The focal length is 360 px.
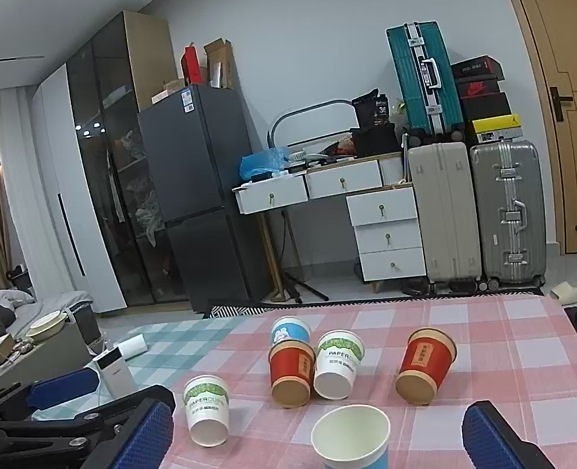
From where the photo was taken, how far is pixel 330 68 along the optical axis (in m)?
2.16

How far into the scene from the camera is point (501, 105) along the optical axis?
5.017ft

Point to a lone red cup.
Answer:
(424, 365)

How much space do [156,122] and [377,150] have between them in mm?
1377

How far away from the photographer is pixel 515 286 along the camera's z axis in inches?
60.19

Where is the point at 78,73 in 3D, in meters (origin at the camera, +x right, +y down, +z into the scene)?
(-1.776, -1.467, 2.450)

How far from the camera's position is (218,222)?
2143mm

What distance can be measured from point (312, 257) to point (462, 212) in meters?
1.16

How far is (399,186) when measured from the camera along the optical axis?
173.1 centimetres

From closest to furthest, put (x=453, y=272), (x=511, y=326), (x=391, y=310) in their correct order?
1. (x=511, y=326)
2. (x=391, y=310)
3. (x=453, y=272)

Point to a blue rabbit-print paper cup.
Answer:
[354,455]

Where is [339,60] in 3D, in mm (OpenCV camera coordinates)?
(304, -1147, 2125)

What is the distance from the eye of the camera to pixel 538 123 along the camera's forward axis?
1735 mm

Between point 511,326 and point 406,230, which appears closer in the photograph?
point 511,326

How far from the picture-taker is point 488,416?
0.286 feet

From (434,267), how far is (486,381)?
1.43m

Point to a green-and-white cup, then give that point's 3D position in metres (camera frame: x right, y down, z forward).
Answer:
[207, 407], at (-0.109, 0.218, 0.415)

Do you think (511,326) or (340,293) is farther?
(340,293)

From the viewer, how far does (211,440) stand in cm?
40.6

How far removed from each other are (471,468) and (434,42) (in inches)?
71.93
